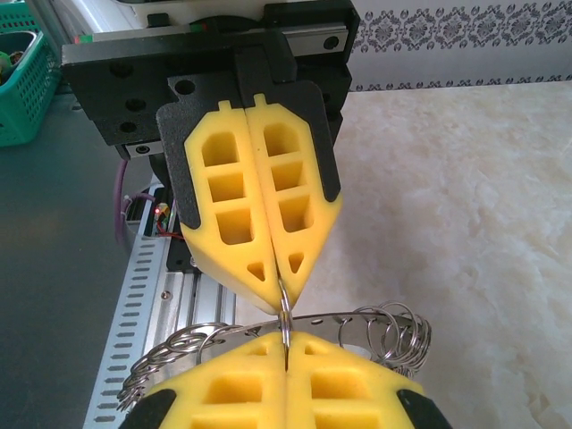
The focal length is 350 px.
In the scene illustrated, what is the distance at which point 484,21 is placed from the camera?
1.955ft

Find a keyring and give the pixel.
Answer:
[384, 335]

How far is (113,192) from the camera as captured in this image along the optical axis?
47.6cm

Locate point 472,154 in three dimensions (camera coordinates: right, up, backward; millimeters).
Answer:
(270, 93, -506)

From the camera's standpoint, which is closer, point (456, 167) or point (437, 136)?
point (456, 167)

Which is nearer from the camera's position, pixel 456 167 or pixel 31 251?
pixel 31 251

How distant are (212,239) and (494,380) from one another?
33.6 centimetres

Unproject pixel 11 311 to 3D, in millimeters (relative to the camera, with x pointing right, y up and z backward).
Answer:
(-298, -101, -376)

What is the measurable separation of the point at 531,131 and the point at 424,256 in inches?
12.05

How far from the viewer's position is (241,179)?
107mm

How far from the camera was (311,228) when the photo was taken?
0.11 m

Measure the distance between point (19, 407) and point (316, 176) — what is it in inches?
14.85

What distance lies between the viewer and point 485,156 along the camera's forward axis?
1.648ft

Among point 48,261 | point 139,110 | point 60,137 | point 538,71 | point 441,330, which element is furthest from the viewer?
point 538,71

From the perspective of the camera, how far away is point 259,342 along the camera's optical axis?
0.08 metres

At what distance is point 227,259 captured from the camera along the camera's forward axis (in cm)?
10.2

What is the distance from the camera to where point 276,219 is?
0.346ft

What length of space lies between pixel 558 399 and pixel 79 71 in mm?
418
